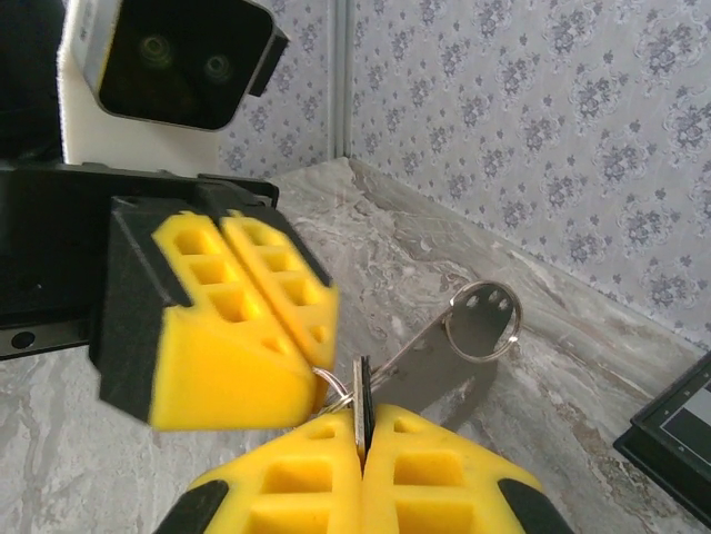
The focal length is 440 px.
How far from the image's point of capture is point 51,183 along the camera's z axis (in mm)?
114

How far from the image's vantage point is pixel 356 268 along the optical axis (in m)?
0.62

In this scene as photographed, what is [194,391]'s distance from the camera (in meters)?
0.10

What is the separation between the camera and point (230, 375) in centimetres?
9.9

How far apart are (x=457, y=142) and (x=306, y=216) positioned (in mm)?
282

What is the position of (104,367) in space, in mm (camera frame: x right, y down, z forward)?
(-70, 28, 119)

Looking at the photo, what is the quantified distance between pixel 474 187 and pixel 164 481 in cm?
60.3

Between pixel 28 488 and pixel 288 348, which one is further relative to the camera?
pixel 28 488

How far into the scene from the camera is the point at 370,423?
0.269 feet

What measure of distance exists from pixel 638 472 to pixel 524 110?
0.47 m

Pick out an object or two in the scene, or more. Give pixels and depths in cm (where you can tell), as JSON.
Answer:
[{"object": "key", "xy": [363, 397], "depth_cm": 8.5}, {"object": "flat metal tag", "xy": [480, 323]}]

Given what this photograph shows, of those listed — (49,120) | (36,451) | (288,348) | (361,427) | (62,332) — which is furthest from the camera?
(36,451)

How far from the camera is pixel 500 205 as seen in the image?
0.70m

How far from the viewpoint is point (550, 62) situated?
1.848 ft

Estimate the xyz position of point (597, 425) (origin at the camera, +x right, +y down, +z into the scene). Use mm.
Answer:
(239, 157, 428)

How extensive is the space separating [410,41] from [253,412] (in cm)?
76.0

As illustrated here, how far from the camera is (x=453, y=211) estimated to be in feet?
2.56

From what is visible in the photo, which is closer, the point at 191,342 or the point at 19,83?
the point at 191,342
